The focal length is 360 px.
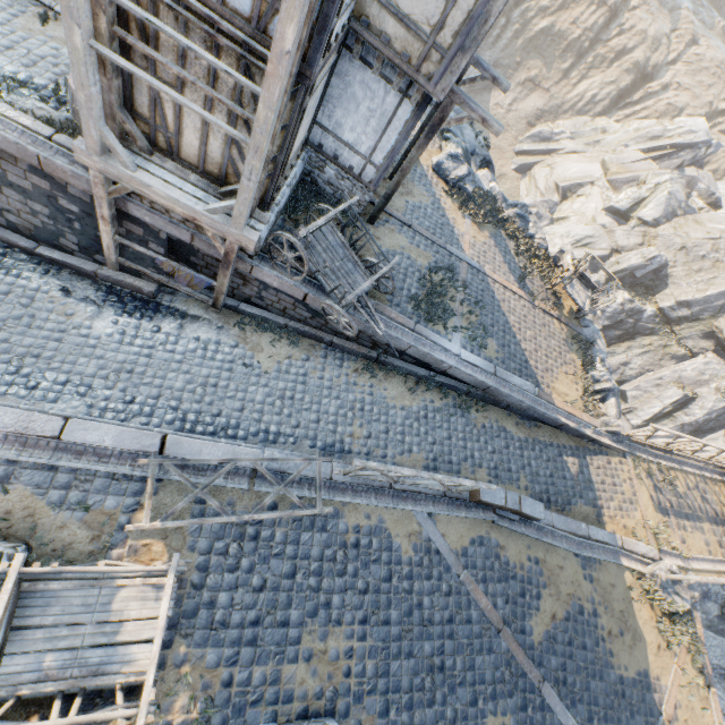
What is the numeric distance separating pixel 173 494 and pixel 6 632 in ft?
7.66

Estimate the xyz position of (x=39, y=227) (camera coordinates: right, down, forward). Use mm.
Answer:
(-8016, -3355, 8984)

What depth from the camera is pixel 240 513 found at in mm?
6473

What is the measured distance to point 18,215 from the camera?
28.9ft

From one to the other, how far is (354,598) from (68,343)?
8793mm

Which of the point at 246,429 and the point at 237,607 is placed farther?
the point at 246,429

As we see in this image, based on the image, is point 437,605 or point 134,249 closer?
point 437,605

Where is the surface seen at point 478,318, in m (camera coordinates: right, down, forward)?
(3.71, -1.39, 11.59)

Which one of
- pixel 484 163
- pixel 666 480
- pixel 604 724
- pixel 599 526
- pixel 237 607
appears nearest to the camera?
pixel 237 607

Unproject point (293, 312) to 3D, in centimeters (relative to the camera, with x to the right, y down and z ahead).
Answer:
(-194, -143, 1027)

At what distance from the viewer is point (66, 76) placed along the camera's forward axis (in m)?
8.36

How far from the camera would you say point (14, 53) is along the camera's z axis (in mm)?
7988

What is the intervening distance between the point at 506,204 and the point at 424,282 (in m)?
7.90

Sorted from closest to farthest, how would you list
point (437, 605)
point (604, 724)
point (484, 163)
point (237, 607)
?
1. point (237, 607)
2. point (437, 605)
3. point (604, 724)
4. point (484, 163)

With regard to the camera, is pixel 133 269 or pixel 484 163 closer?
pixel 133 269

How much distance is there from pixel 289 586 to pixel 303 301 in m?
6.55

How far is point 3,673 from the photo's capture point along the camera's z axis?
14.7 feet

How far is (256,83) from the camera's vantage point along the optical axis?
239 inches

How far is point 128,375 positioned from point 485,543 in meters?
9.54

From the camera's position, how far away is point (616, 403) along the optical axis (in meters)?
13.3

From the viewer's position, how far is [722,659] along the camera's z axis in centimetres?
1825

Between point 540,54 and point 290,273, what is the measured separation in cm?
4995

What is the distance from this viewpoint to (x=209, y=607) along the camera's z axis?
5.75 meters
